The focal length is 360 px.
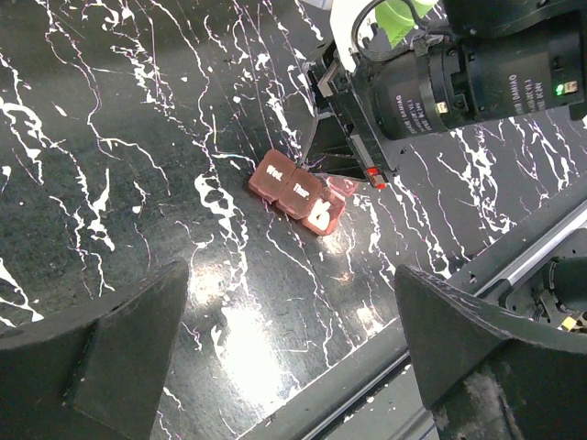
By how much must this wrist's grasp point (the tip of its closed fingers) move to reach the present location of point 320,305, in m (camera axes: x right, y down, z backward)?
(0.025, 0.055, -0.173)

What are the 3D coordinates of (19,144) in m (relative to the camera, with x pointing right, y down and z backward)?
(-0.202, -0.058, -0.259)

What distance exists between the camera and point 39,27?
28.0 cm

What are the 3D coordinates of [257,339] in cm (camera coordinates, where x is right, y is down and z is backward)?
(-3.1, 9.6, -29.5)

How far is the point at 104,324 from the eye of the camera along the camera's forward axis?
8.4 cm

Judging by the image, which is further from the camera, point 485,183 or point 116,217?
point 485,183

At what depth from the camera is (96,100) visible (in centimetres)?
28.5

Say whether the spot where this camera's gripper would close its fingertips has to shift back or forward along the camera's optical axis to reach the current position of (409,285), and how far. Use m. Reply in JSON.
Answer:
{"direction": "back", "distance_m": 0.018}

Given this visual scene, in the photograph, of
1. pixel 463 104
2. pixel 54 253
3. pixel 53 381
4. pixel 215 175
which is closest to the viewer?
pixel 53 381

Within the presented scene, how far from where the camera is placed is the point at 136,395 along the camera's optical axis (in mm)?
102

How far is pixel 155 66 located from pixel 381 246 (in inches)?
10.48

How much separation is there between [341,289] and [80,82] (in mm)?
281

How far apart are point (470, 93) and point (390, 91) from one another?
42 millimetres

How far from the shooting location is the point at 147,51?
308mm

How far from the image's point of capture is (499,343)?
73 millimetres

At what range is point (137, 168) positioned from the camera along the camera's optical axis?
0.29m

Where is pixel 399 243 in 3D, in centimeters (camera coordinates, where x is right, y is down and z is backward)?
(10.7, 2.1, -36.7)

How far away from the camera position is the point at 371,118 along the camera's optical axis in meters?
0.22

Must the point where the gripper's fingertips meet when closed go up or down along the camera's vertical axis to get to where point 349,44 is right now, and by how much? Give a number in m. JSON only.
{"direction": "up", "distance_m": 0.118}

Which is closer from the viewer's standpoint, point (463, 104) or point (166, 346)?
point (166, 346)

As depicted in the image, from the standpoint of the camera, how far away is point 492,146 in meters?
0.45

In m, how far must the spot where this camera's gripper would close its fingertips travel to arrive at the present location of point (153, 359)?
0.06

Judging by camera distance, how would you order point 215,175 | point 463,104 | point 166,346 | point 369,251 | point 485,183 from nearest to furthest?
1. point 166,346
2. point 463,104
3. point 215,175
4. point 369,251
5. point 485,183

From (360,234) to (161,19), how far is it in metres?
0.27

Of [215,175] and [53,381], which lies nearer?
[53,381]

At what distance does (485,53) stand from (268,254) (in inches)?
8.38

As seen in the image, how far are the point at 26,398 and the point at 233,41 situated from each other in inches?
13.71
